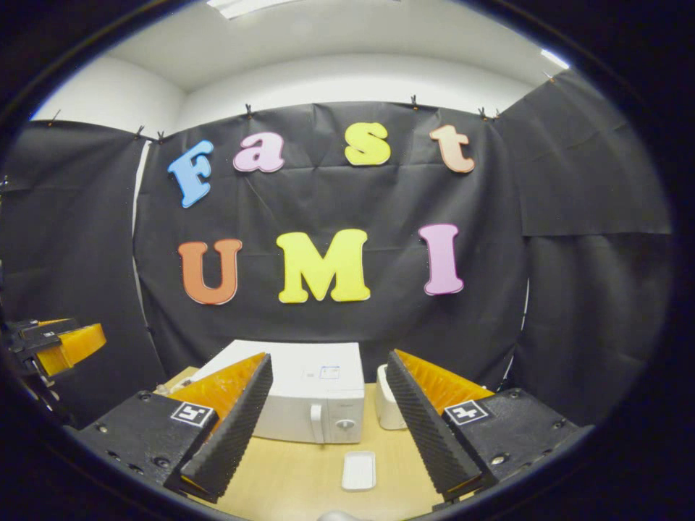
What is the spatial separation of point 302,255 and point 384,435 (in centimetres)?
79.1

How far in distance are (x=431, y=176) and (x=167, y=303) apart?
1309 mm

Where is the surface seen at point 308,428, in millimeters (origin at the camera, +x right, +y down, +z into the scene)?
(-79, 453, 408)

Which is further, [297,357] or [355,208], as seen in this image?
[355,208]

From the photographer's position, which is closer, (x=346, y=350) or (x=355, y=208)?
(x=346, y=350)

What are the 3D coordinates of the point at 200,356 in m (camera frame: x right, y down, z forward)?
(-0.667, 0.505, 0.821)

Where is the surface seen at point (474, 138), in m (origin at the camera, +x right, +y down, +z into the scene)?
(0.654, -0.683, 0.870)

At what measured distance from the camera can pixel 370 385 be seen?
79.1 centimetres

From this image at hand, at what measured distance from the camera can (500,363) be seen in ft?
2.84

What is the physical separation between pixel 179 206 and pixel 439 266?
114.0cm

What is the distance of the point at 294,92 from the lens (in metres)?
0.88

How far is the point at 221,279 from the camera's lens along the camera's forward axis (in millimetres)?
841

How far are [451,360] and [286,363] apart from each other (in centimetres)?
74.6

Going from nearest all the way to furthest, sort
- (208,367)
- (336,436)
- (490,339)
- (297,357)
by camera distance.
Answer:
(336,436), (208,367), (297,357), (490,339)

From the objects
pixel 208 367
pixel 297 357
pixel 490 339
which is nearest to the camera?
pixel 208 367

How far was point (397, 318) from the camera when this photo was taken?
0.88m

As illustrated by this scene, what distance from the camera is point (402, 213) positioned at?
2.941ft

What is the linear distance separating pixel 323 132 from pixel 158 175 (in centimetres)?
79.5

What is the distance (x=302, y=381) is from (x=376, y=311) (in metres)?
0.49

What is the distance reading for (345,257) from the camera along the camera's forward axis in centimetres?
90.9

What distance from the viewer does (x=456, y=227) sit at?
86.5 cm

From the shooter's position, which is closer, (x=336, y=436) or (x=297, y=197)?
(x=336, y=436)

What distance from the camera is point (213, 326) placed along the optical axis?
0.84 m
